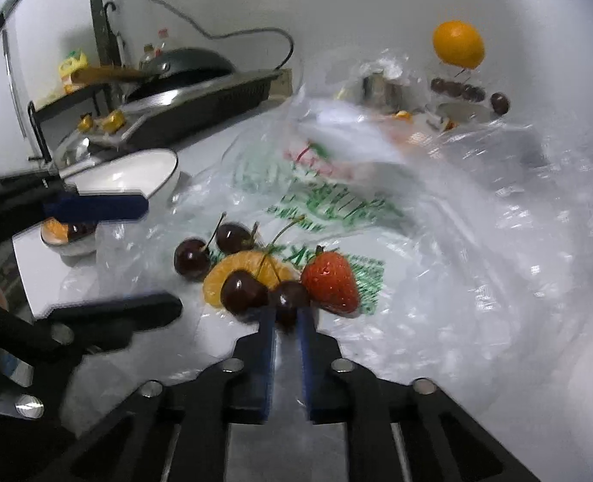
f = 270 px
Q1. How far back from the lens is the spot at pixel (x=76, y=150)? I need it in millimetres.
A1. Approx. 498 mm.

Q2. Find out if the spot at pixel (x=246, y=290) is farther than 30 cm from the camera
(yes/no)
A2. No.

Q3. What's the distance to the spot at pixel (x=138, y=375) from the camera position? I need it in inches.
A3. Approx. 4.8 in.

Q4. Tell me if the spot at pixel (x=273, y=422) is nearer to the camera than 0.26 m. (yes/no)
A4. Yes.

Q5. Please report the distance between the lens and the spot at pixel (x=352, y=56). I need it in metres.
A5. Approx. 0.501 m.

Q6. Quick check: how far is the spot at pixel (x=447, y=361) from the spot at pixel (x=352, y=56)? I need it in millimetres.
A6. Approx. 627 mm.

